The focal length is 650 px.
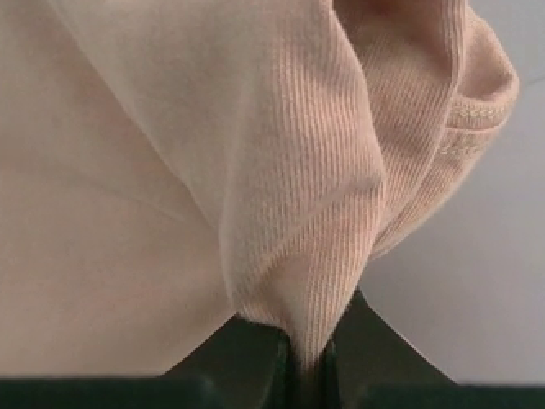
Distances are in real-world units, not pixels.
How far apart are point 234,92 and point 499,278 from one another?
33.9cm

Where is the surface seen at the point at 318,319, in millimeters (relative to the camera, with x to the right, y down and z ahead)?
(7, 17, 97)

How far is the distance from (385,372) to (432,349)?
36.9cm

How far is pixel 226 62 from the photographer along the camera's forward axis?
10.5 cm

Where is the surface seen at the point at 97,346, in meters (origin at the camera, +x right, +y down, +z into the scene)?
(-0.047, 0.038, 0.178)

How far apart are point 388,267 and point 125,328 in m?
0.328

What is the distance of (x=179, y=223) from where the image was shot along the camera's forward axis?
0.159m

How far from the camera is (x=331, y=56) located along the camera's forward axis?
0.093 metres

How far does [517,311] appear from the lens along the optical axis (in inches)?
15.29

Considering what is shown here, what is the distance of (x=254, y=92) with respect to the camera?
9.9 centimetres

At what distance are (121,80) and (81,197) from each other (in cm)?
6.5

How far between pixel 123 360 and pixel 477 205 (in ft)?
1.032

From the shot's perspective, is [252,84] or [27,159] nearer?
[252,84]

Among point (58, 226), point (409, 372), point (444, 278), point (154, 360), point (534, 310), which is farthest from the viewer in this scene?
point (444, 278)

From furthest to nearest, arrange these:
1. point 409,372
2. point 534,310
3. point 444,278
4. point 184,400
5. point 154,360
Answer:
point 444,278
point 534,310
point 154,360
point 409,372
point 184,400

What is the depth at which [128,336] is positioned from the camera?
170 mm

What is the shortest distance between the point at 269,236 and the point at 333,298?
1.3 centimetres

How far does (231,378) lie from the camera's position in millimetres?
79

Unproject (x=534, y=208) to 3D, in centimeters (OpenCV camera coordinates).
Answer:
(16.5, 0.3, 39.4)

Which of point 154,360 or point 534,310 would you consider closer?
point 154,360

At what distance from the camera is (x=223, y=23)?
10.5 centimetres

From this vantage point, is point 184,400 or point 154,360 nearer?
point 184,400

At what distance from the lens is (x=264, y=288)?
0.096m
